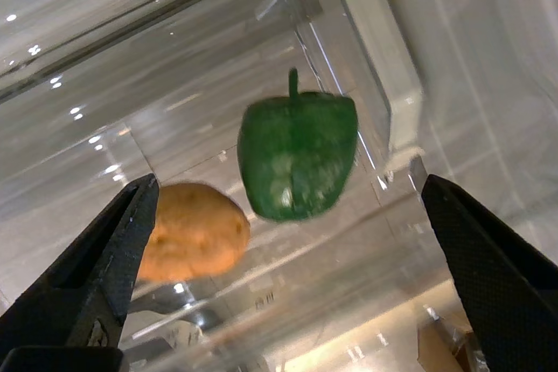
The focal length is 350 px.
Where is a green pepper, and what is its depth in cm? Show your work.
Pixel: (299, 127)
Edge pixels: (278, 220), (310, 92)
Span in pixels = sqrt((310 - 278)**2 + (220 - 92)**2) = 132 px
Actual span ~ 7.5 cm
Distance from the camera = focal length * actual span / span in pixels = 350 * 7.5 / 132 = 19.9 cm
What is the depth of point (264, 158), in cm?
19.2
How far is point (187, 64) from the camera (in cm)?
29.7
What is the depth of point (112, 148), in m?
0.302
